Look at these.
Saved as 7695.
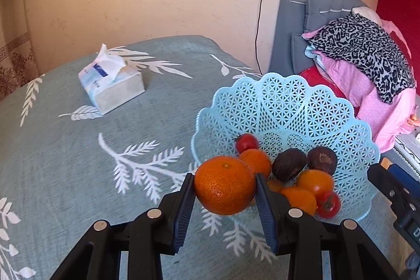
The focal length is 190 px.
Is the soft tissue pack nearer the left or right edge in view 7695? left
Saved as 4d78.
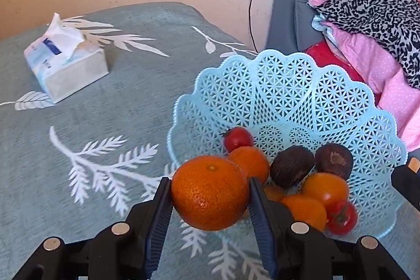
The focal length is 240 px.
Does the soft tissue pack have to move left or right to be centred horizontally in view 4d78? right
